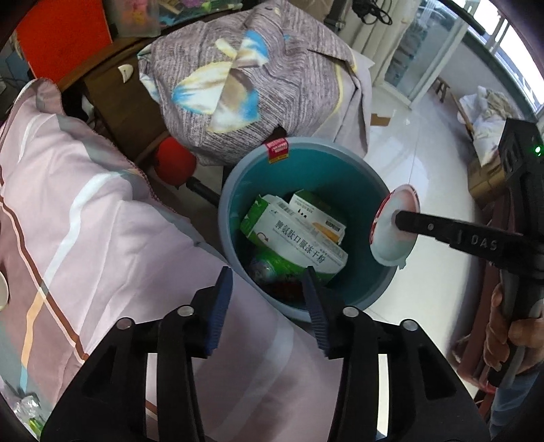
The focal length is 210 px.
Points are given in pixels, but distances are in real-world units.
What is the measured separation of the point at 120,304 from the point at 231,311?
0.08m

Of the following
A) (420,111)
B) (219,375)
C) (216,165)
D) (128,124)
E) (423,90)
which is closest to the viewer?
(219,375)

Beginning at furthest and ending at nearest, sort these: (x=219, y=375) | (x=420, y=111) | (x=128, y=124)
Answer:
(x=420, y=111) → (x=128, y=124) → (x=219, y=375)

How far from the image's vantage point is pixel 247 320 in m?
0.13

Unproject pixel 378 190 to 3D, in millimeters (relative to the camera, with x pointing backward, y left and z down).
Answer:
(-265, -160, -43)

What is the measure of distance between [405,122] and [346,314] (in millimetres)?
1484

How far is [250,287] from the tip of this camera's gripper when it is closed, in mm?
41

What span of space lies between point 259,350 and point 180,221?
0.391 feet

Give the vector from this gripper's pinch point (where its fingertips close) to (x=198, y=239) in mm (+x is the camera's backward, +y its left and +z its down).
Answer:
(-38, 57, -19)

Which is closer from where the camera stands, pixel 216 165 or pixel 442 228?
pixel 442 228

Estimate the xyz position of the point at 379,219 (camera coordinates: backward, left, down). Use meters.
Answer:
(-0.152, -0.092, -0.002)

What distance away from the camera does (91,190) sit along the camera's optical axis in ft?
0.42

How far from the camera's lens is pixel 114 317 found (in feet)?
0.35

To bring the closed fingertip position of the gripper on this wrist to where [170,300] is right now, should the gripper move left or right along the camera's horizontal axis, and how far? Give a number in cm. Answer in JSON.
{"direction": "left", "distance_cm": 6.1}

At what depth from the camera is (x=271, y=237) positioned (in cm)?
31.7

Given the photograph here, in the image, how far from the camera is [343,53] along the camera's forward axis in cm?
27.3

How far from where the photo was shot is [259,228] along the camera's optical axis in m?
0.32

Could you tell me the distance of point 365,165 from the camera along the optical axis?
0.881 ft

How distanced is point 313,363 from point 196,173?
72.5cm

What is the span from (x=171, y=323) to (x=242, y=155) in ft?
0.81

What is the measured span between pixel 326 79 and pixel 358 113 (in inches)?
7.97

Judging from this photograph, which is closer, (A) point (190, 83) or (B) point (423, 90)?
(A) point (190, 83)

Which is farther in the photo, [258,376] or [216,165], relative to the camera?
[216,165]

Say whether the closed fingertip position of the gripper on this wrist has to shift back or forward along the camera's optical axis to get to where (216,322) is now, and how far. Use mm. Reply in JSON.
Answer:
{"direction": "back", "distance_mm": 51}

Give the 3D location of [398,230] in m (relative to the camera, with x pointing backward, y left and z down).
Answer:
(-0.162, -0.120, 0.009)

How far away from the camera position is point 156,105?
18.71 inches

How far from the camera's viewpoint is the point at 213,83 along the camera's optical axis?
0.760 feet
